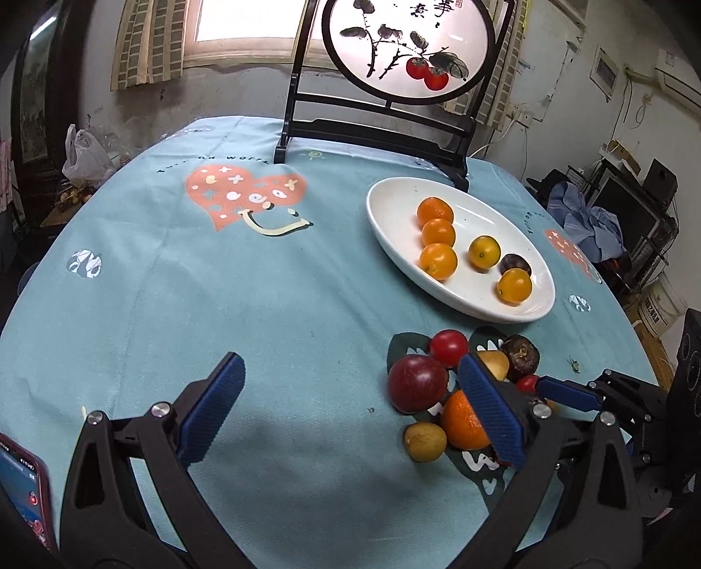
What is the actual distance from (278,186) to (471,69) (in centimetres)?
39.4

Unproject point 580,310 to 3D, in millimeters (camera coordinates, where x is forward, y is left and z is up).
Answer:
(271, -320, -45)

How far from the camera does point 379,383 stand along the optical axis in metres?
0.175

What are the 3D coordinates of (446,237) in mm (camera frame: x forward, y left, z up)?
(263, -98, 41)

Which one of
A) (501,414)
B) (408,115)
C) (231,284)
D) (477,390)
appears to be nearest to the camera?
(501,414)

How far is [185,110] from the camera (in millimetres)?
794

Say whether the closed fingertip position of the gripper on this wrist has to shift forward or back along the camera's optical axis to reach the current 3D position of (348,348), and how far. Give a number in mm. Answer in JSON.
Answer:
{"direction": "forward", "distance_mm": 57}

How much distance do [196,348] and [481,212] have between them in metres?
0.403

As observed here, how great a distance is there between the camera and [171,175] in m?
0.274

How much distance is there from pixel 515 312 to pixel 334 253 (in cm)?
19.9

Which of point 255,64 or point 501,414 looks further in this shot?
point 255,64

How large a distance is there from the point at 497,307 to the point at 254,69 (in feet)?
3.597

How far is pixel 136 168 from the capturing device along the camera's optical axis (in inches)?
10.89

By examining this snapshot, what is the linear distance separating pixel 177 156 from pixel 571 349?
1.966 feet

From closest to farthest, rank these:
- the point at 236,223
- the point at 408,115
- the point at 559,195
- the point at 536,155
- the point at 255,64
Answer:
the point at 236,223
the point at 408,115
the point at 255,64
the point at 559,195
the point at 536,155

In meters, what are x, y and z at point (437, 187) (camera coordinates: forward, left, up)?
(0.374, -0.131, 0.136)

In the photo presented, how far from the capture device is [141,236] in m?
0.206

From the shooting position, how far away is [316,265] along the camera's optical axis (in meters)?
0.237

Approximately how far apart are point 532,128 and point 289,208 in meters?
1.376

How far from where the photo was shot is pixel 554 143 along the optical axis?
1007 millimetres

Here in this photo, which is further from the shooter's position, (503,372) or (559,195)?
(559,195)

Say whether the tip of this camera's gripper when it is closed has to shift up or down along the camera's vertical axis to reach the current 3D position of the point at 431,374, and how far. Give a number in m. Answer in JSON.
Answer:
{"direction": "down", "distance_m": 0.023}

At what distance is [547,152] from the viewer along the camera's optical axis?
1045 mm

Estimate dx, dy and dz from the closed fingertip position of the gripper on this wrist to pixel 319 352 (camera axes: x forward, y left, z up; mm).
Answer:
(50, 21, -17)

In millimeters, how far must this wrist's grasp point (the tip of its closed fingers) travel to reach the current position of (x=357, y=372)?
56

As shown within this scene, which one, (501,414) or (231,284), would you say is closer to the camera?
(501,414)

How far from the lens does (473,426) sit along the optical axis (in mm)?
133
